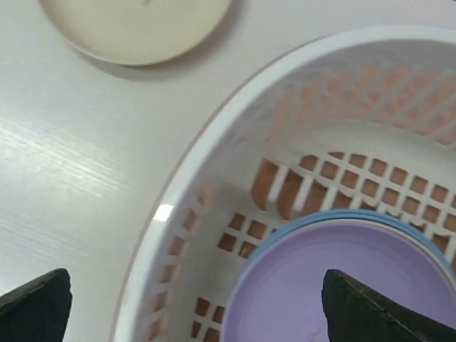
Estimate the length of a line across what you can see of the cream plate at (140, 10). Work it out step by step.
Actual span ≈ 17.9 cm
Opposite edges: (46, 11), (226, 11)
Span in the image = 226 - 46 = 180 px
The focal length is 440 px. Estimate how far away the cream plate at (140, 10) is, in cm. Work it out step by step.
Depth = focal length × actual span / span in the image = 440 × 17.9 / 180 = 43.8 cm
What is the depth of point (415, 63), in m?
0.300
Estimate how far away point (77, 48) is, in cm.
42.3
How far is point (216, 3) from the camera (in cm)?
43.5
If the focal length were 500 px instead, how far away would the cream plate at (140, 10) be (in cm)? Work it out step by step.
Depth = focal length × actual span / span in the image = 500 × 17.9 / 180 = 49.7 cm
